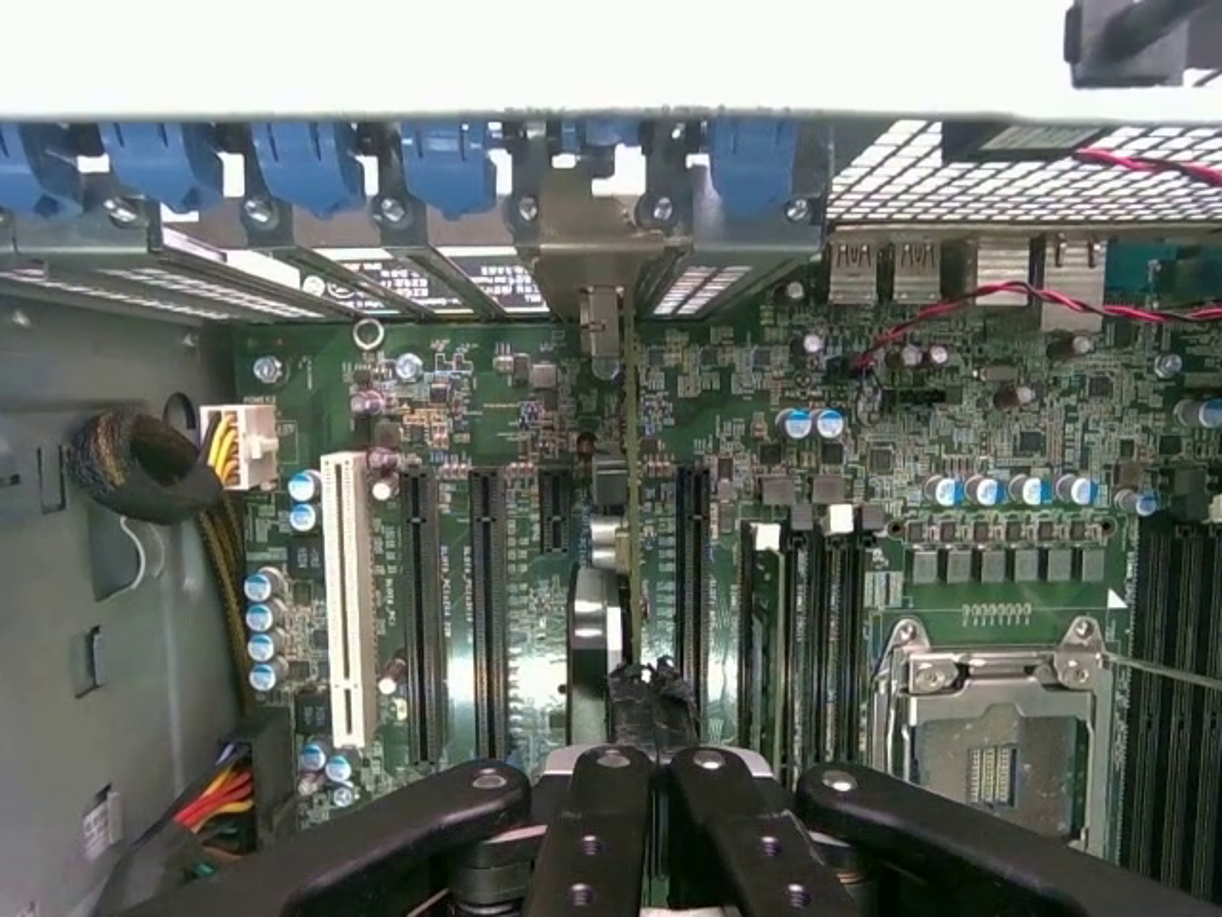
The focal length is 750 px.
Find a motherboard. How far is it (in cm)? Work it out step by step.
Position in the image: (881, 558)
Edge pixels: (247, 520), (1140, 556)
Apparent size = sqrt((1140 - 247)**2 + (556 - 520)**2) = 894 px
Actual size ~ 27.4 cm
Distance from the camera = focal length * actual size / apparent size = 750 * 27.4 / 894 = 23.0 cm
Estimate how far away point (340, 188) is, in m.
0.10
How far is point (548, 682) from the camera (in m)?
0.23
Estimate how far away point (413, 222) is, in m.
0.11
